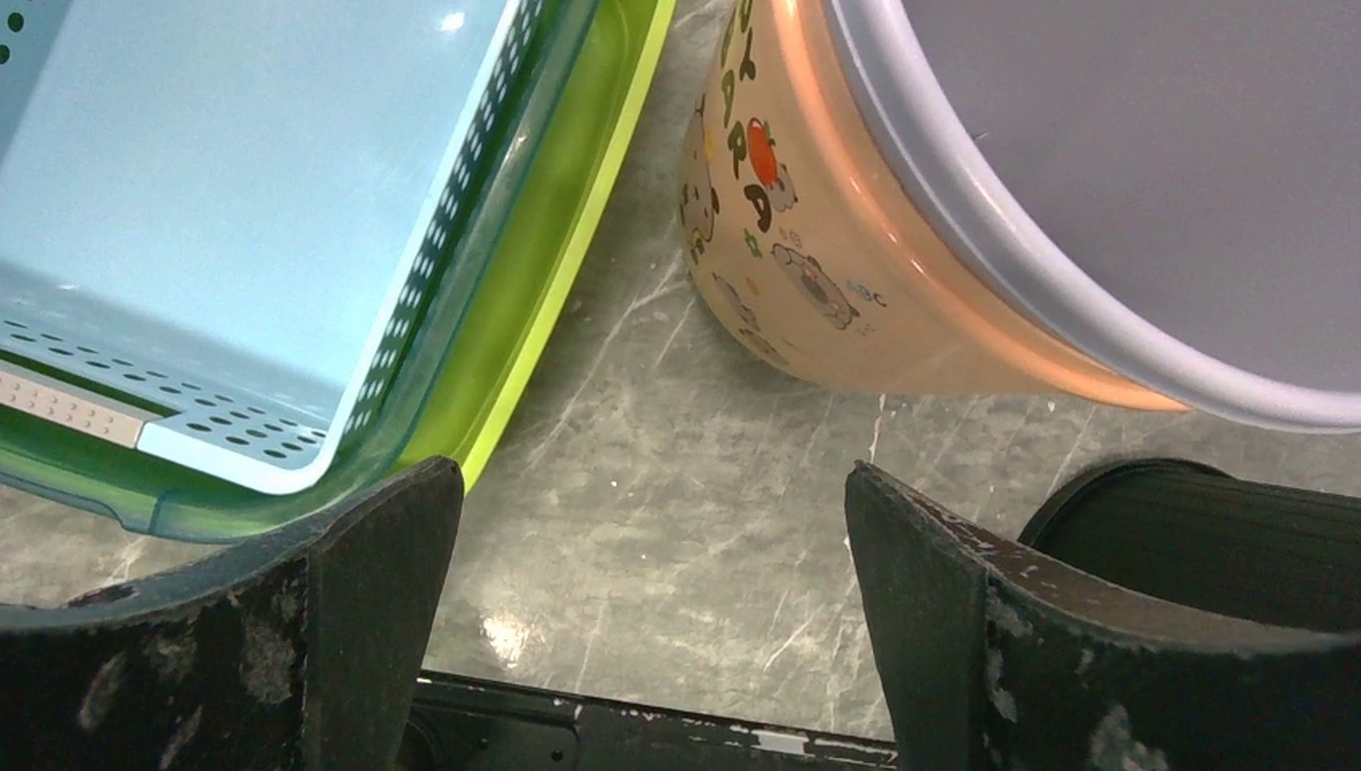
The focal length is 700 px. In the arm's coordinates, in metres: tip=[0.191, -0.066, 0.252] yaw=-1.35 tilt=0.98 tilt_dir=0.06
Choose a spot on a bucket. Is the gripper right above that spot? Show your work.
Bucket: at (938, 135)
Where the gripper would land: (568, 451)
Offset right in the image ≈ 0.047 m
Offset up in the image ≈ 0.064 m
Image right, in the arm's axes = (cos(yaw), sin(yaw)) = (cos(-1.35), sin(-1.35)) = (0.219, -0.976)
Image up, in the arm's axes = (-sin(yaw), cos(yaw)) = (0.976, 0.219)
Move = offset right × image right + offset up × image up = 0.047 × (0.219, -0.976) + 0.064 × (0.976, 0.219) = (0.073, -0.032) m
Target = tip + move = (0.191, -0.066) + (0.073, -0.032) = (0.264, -0.098) m
Distance to move = √(0.073² + (-0.032)²) = 0.080 m
Lined up (within 0.02 m)? 0.080 ≥ 0.02, so no
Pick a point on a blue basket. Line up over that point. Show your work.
Blue basket: at (243, 140)
Where the gripper would land: (568, 451)
Offset right in the image ≈ -0.160 m
Offset up in the image ≈ 0.146 m
Image right, in the arm's axes = (cos(yaw), sin(yaw)) = (cos(-1.35), sin(-1.35)) = (0.219, -0.976)
Image up, in the arm's axes = (-sin(yaw), cos(yaw)) = (0.976, 0.219)
Move = offset right × image right + offset up × image up = -0.160 × (0.219, -0.976) + 0.146 × (0.976, 0.219) = (0.107, 0.188) m
Target = tip + move = (0.191, -0.066) + (0.107, 0.188) = (0.298, 0.122) m
Distance to move = √(0.107² + 0.188²) = 0.216 m
Already lined up (within 0.02 m)? 0.216 ≥ 0.02, so no
